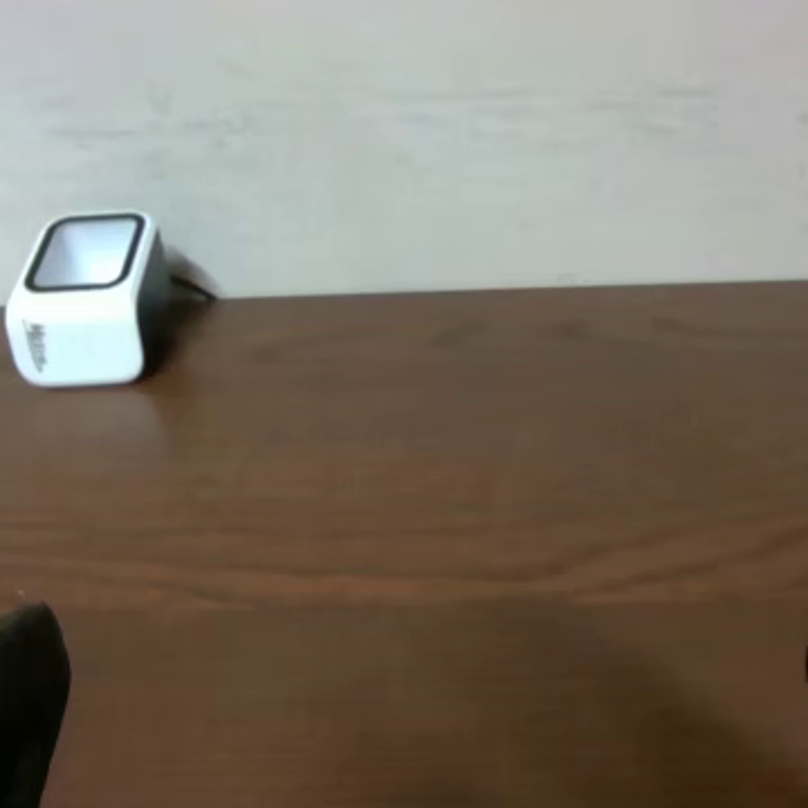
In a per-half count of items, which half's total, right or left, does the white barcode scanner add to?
Left
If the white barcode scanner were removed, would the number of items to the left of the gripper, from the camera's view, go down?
Yes
